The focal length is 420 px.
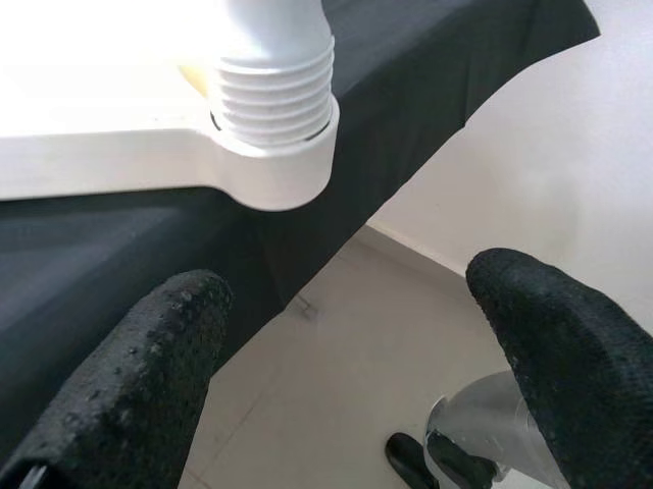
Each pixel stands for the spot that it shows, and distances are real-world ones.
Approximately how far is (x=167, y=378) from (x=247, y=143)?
0.13 metres

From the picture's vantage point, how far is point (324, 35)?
157mm

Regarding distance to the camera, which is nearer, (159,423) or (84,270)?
(159,423)

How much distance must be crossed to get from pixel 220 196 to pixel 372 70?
0.445ft

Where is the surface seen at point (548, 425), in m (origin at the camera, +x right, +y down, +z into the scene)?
(0.039, 0.034, 0.074)

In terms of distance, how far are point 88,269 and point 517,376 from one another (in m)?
0.18

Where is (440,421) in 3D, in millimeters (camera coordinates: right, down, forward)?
(163, 275, 625)

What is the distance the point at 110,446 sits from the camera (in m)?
0.06

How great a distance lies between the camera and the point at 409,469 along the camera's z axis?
0.73 m

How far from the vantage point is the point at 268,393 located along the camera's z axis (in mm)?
817

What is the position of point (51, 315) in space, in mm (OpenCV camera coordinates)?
(-121, 32, 175)

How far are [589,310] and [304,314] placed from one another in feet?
2.77

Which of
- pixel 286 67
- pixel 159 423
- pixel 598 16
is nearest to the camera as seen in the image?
pixel 159 423

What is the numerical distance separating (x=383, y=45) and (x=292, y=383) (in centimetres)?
69.6

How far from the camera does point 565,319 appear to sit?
0.07 meters

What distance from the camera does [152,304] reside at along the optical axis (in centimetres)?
7.6

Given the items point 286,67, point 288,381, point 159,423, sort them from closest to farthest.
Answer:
point 159,423
point 286,67
point 288,381

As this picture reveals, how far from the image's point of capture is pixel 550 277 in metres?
0.08

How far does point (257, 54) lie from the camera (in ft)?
0.48

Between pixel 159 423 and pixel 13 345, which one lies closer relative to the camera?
pixel 159 423

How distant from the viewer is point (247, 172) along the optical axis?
0.633 ft

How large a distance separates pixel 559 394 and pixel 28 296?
7.89 inches
